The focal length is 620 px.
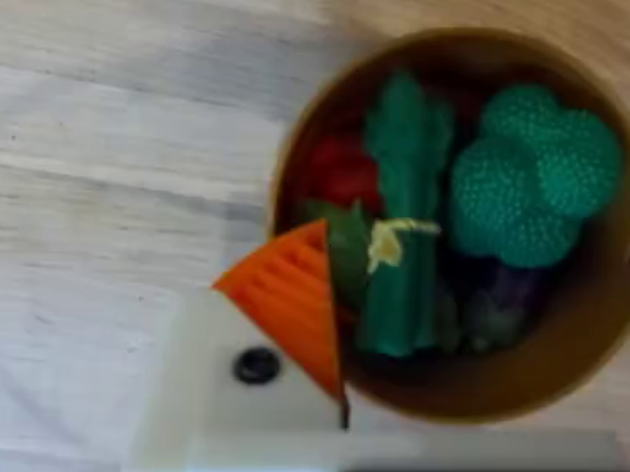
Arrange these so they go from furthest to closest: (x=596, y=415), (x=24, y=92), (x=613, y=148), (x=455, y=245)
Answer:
1. (x=596, y=415)
2. (x=24, y=92)
3. (x=455, y=245)
4. (x=613, y=148)

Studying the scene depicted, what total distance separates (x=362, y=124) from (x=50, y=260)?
168mm

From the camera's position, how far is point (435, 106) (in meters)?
0.227

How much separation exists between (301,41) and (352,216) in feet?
0.363

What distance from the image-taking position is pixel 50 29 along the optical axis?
294mm

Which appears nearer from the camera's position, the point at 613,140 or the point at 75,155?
the point at 613,140

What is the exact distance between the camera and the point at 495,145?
0.211m

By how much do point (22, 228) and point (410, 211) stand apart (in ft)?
0.629

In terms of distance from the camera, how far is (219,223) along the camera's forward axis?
305mm

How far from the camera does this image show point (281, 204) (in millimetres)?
213

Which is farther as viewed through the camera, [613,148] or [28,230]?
[28,230]

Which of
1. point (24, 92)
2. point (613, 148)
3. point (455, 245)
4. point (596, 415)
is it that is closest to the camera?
point (613, 148)

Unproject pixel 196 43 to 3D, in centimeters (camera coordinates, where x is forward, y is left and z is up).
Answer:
(29.7, 5.7, 9.3)

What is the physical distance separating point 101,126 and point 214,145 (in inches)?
2.14

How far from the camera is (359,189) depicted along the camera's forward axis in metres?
0.241

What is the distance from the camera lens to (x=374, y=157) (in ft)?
0.784

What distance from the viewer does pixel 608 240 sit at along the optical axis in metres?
0.236

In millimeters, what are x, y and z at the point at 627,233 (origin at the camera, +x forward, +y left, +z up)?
(225, -116, 1)

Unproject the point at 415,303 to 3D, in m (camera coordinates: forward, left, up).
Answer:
(0.227, -0.037, -0.025)

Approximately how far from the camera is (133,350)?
31.1 cm

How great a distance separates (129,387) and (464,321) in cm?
16.8

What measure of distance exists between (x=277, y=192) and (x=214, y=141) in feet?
0.347

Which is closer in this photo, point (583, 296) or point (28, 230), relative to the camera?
point (583, 296)
